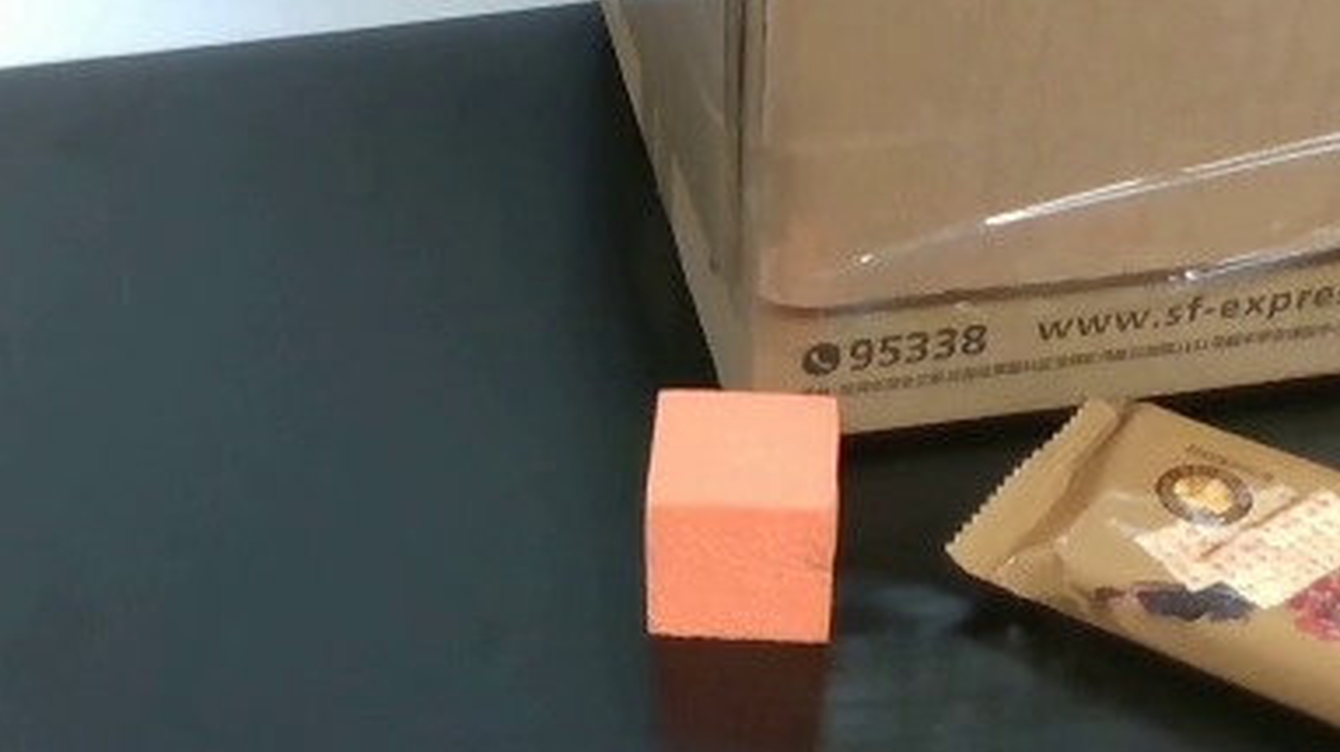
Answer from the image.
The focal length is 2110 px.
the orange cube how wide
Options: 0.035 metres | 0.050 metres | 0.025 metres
0.035 metres

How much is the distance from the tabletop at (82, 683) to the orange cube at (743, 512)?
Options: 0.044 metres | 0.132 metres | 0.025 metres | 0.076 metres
0.132 metres

